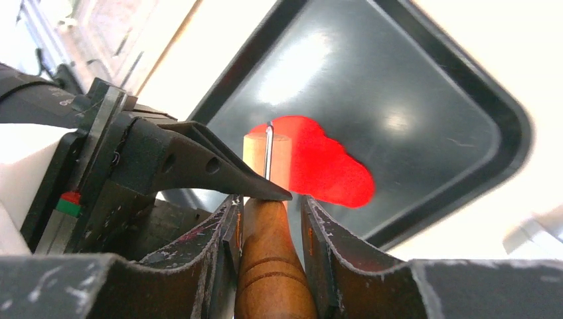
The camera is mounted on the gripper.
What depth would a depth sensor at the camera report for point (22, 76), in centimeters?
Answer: 12.6 cm from the camera.
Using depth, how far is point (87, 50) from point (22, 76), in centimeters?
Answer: My estimate is 44.0 cm.
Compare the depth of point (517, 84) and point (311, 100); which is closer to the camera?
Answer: Point (517, 84) is nearer the lens.
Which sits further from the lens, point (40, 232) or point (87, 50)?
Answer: That would be point (87, 50).
